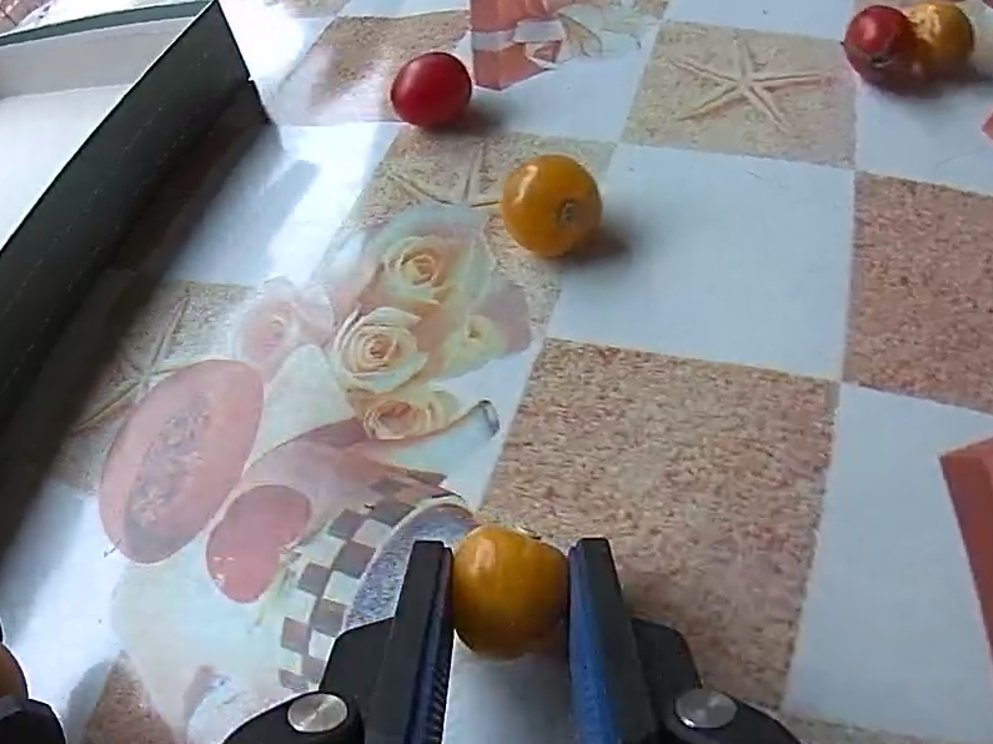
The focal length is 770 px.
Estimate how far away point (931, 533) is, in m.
0.125
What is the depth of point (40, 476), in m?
0.172
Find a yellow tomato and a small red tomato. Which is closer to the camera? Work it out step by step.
Yellow tomato: pixel (506, 588), depth ≈ 11.2 cm
Small red tomato: pixel (430, 93), depth ≈ 20.3 cm
Comparison: 11.2 < 20.3
Closer: yellow tomato
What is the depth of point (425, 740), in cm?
7.9
